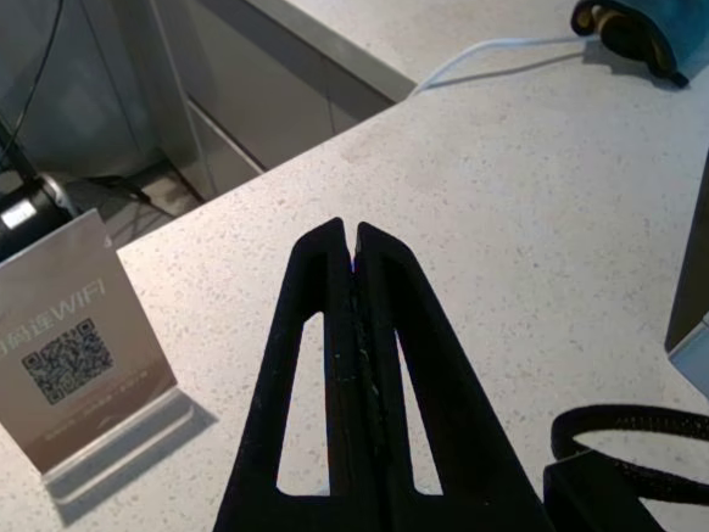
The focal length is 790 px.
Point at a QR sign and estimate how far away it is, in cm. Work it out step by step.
Position in the image: (72, 358)
Edge pixels: (36, 383), (102, 341)
Size in pixels = sqrt((102 - 36)^2 + (383 - 341)^2) = 78 px
True size ≈ 4.3 cm
Distance = focal length * true size / size in pixels = 790 * 4.3 / 78 = 43.6 cm
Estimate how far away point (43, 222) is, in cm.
130.2
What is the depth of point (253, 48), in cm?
101.9
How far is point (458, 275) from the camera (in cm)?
53.5
